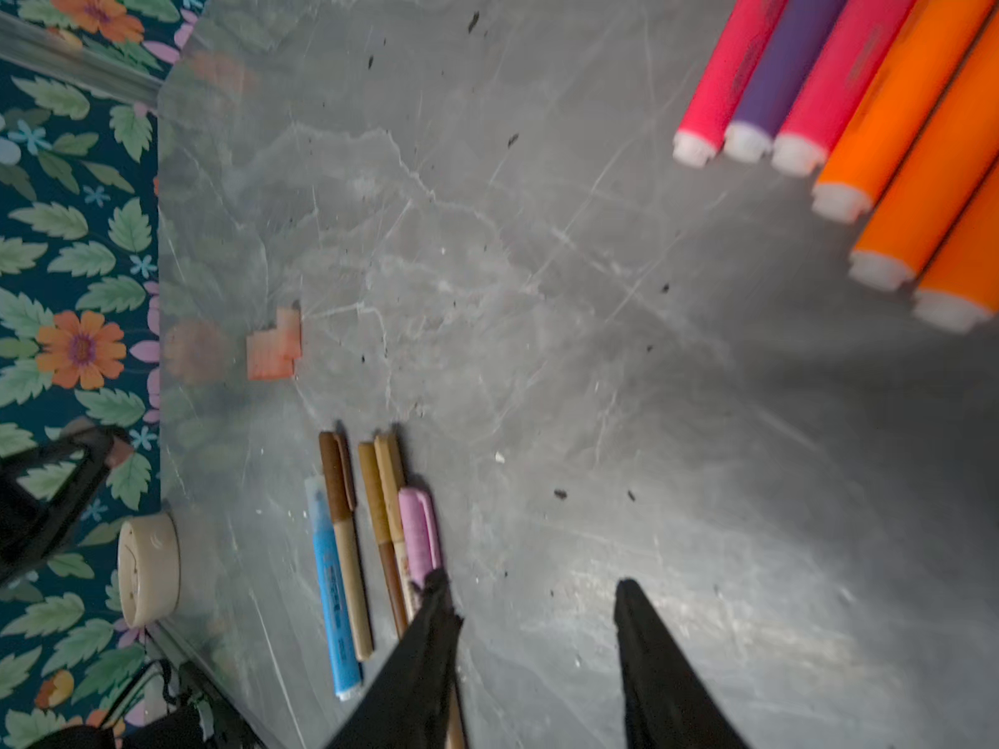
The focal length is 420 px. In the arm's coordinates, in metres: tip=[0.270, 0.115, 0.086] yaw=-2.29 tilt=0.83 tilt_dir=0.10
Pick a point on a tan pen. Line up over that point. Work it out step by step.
Tan pen: at (335, 459)
Going straight down, the gripper lands at: (658, 523)
Error right in the image ~ -0.218 m
Error up in the image ~ 0.003 m
Image right, in the arm's axes = (cos(yaw), sin(yaw)) = (cos(-2.29), sin(-2.29)) = (-0.659, -0.752)
Image up, in the arm's axes = (-sin(yaw), cos(yaw)) = (0.752, -0.659)
Move = error right * image right + error up * image up = -0.218 * (-0.659, -0.752) + 0.003 * (0.752, -0.659) = (0.146, 0.162) m
Target = tip + move = (0.270, 0.115) + (0.146, 0.162) = (0.416, 0.277) m
Distance to move = sqrt(0.146**2 + 0.162**2) = 0.218 m
Lined up before moving (within 0.02 m)? 0.218 >= 0.02, so no
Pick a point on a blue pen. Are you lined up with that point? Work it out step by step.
Blue pen: at (348, 675)
Going straight down, the gripper lands at: (658, 523)
Error right in the image ~ -0.202 m
Error up in the image ~ -0.123 m
Image right, in the arm's axes = (cos(yaw), sin(yaw)) = (cos(-2.29), sin(-2.29)) = (-0.659, -0.752)
Image up, in the arm's axes = (-sin(yaw), cos(yaw)) = (0.752, -0.659)
Move = error right * image right + error up * image up = -0.202 * (-0.659, -0.752) + (-0.123) * (0.752, -0.659) = (0.041, 0.233) m
Target = tip + move = (0.270, 0.115) + (0.041, 0.233) = (0.311, 0.348) m
Distance to move = sqrt(0.041**2 + 0.233**2) = 0.237 m
Lined up (within 0.02 m)? 0.237 >= 0.02, so no
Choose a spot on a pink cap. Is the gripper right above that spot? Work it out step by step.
Pink cap: at (418, 521)
Going straight down, the gripper lands at: (658, 523)
Error right in the image ~ -0.131 m
Error up in the image ~ -0.020 m
Image right, in the arm's axes = (cos(yaw), sin(yaw)) = (cos(-2.29), sin(-2.29)) = (-0.659, -0.752)
Image up, in the arm's axes = (-sin(yaw), cos(yaw)) = (0.752, -0.659)
Move = error right * image right + error up * image up = -0.131 * (-0.659, -0.752) + (-0.020) * (0.752, -0.659) = (0.071, 0.112) m
Target = tip + move = (0.270, 0.115) + (0.071, 0.112) = (0.341, 0.227) m
Distance to move = sqrt(0.071**2 + 0.112**2) = 0.133 m
Lined up (within 0.02 m)? 0.133 >= 0.02, so no
